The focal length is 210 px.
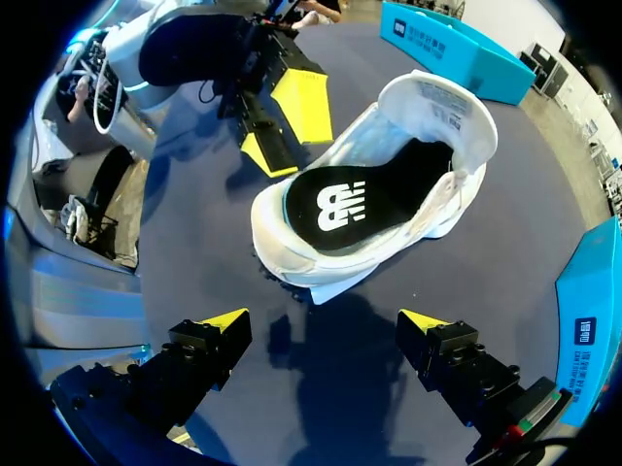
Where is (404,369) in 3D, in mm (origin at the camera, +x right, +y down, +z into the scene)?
(84, 138, 171)

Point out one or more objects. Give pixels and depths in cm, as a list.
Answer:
- black insole (342, 200): 14.2 cm

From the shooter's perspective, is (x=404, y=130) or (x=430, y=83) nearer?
(x=430, y=83)

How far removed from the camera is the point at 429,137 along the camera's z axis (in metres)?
0.12

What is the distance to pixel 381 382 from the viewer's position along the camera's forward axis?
0.17 metres

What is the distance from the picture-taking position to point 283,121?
26.3 cm

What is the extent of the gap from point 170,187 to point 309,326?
11.57 inches

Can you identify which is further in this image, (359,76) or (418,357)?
(359,76)

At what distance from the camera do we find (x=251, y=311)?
7.80 inches

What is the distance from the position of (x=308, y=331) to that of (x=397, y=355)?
0.314ft

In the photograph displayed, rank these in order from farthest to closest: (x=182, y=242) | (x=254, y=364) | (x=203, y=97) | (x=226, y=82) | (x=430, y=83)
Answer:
(x=203, y=97) > (x=182, y=242) > (x=254, y=364) > (x=226, y=82) > (x=430, y=83)

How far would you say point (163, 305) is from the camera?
0.667ft

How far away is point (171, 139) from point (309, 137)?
1.269ft

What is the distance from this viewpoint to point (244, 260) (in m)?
0.21

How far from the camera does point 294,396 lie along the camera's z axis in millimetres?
169

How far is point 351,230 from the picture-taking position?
139 mm

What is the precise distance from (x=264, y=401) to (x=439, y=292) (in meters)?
0.23

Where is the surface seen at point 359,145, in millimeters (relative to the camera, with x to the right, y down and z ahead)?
(25, -69, 137)
